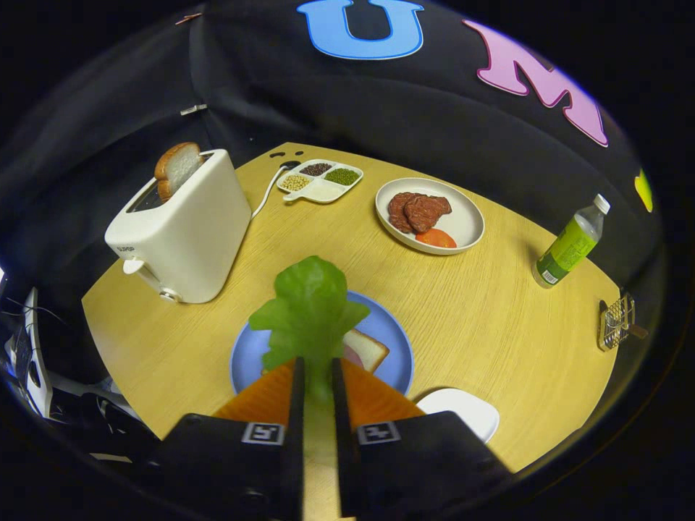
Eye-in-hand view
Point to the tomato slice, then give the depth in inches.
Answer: <435, 238>, 14 inches
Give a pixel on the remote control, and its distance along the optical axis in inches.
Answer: Not in view.
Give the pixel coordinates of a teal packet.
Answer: No teal packet in this image.
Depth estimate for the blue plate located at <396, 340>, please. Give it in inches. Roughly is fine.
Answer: ~10 inches.
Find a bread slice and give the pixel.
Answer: <368, 349>
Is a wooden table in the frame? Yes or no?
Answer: Yes.
